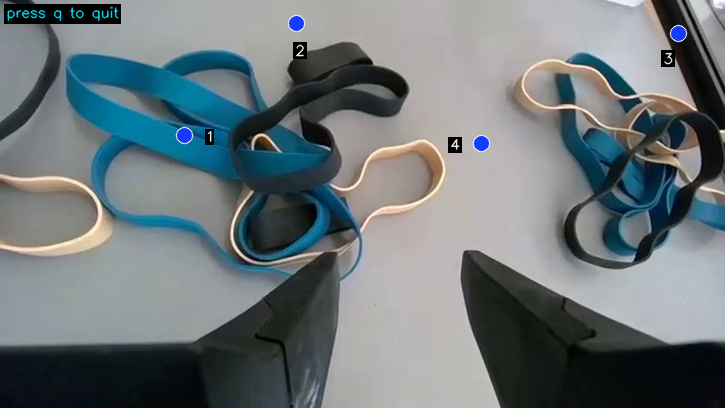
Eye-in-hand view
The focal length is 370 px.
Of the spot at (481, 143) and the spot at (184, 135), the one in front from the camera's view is the spot at (184, 135).
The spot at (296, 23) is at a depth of 26.1 cm.
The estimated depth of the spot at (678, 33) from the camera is 37.8 cm.
